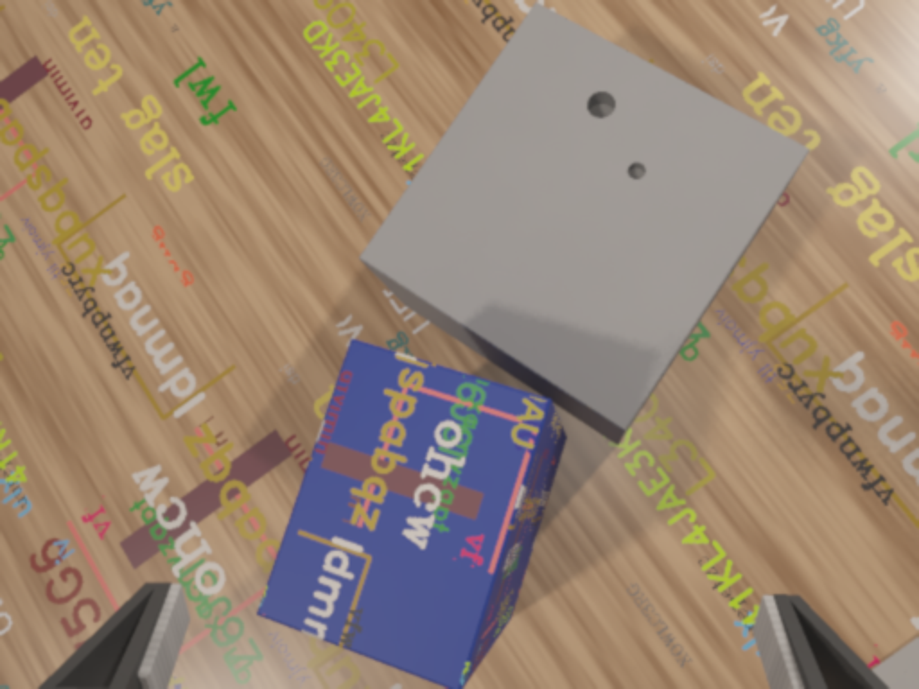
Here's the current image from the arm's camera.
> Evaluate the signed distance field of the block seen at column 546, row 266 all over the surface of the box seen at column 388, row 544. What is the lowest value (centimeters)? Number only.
0.9
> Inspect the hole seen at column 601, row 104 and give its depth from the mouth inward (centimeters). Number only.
1.0
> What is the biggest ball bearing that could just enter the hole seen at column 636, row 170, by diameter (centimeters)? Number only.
0.6
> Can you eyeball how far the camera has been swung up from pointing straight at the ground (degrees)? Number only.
13
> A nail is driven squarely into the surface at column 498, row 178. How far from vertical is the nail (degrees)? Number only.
0
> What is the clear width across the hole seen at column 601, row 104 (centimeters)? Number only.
1.0
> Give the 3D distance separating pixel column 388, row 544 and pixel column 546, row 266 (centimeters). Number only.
11.8
